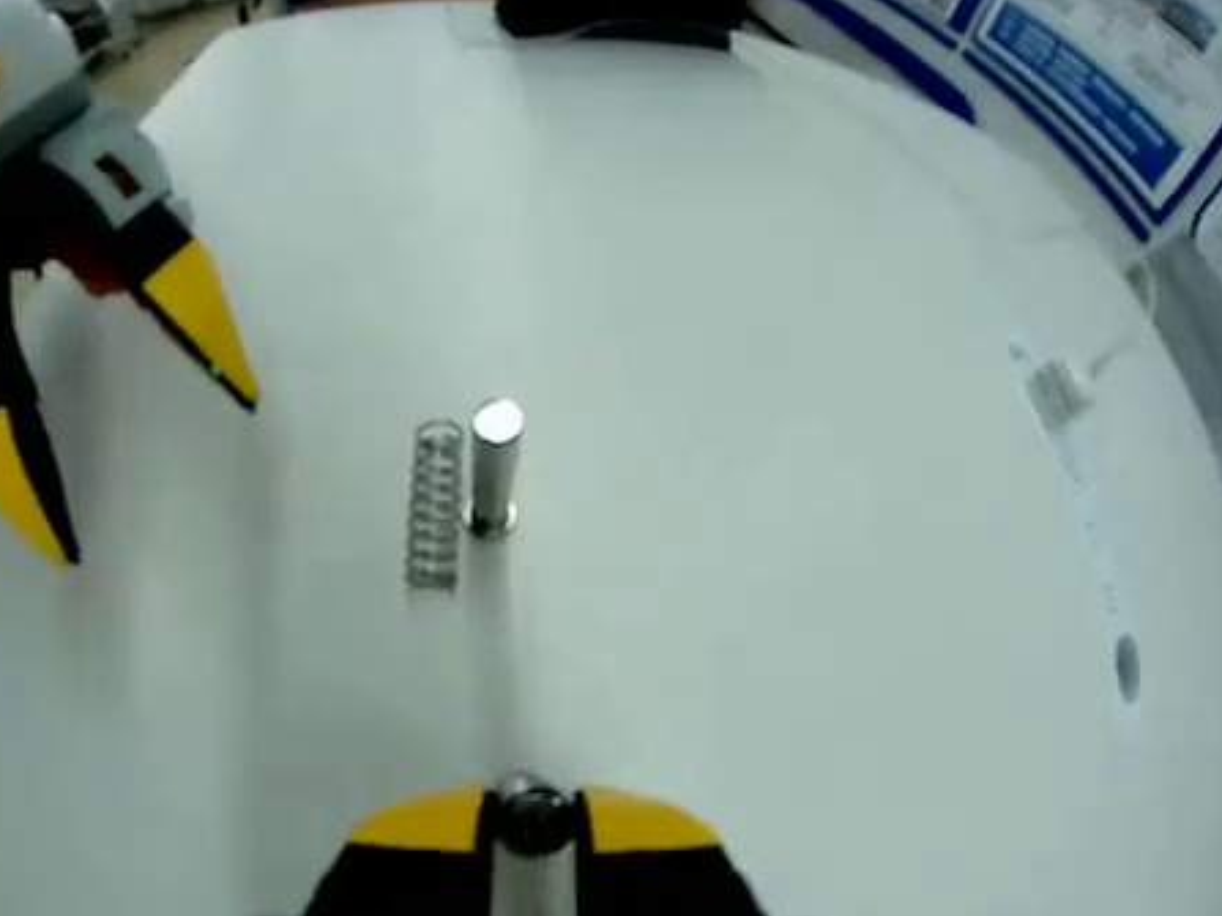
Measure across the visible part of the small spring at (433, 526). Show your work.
Physical size ~ 5.3 cm
Endpoints: (431, 589), (439, 422)
Apparent size = sqrt((439 - 431)**2 + (589 - 422)**2) = 167 px
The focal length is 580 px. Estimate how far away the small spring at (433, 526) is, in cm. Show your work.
Depth = focal length * physical size / apparent size = 580 * 5.3 / 167 = 18.4 cm
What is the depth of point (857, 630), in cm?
18.1
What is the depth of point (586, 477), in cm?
19.3
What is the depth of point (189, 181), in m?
0.245
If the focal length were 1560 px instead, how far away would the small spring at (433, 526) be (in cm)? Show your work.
Depth = focal length * physical size / apparent size = 1560 * 5.3 / 167 = 49.5 cm
